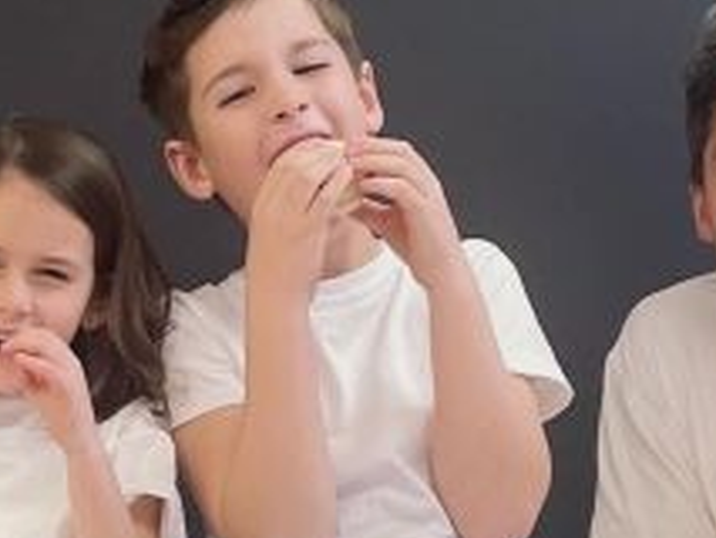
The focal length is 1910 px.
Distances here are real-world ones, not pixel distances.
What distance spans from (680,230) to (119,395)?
79 cm

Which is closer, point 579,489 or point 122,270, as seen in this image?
point 122,270

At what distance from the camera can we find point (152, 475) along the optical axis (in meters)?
1.93

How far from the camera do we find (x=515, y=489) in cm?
190

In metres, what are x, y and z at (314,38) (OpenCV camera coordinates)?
(-0.05, -0.24, 1.99)

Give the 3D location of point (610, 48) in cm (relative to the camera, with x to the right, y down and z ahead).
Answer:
(31, -27, 241)

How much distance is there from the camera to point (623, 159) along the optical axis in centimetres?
242

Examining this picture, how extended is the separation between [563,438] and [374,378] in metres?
0.50

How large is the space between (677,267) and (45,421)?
0.91 m

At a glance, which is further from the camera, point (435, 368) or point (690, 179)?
point (690, 179)

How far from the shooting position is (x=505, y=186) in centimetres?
241

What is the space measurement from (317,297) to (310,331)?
5.5 inches

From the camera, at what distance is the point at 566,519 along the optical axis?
2416 mm

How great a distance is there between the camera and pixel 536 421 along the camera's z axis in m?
1.92

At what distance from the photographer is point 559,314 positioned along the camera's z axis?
2.43m

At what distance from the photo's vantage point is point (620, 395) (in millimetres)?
2181

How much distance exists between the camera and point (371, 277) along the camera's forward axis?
2.04m

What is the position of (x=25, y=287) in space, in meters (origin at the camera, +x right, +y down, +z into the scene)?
(-0.34, 0.02, 1.94)

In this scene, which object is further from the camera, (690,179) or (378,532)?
(690,179)

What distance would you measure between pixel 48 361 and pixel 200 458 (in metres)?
0.22

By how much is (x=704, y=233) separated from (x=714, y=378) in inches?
6.5
